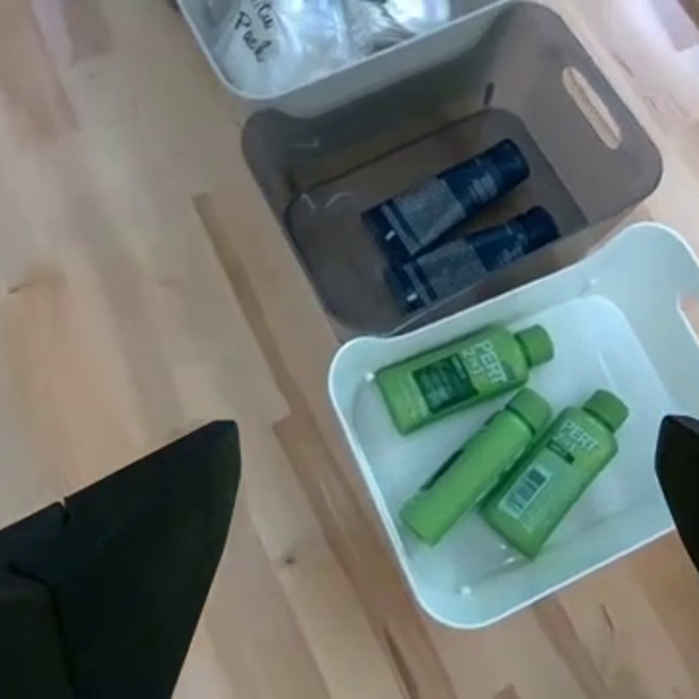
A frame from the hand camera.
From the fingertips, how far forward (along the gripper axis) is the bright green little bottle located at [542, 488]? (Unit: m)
0.19 metres.
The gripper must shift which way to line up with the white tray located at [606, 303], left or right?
Right.
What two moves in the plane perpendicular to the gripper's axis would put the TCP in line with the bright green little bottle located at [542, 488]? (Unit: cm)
6 centimetres to the right / 13 centimetres down.
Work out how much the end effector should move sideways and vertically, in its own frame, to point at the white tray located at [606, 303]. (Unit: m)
0.11 metres to the right / 0.06 metres down.
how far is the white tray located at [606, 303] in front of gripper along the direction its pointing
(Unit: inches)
11 inches.
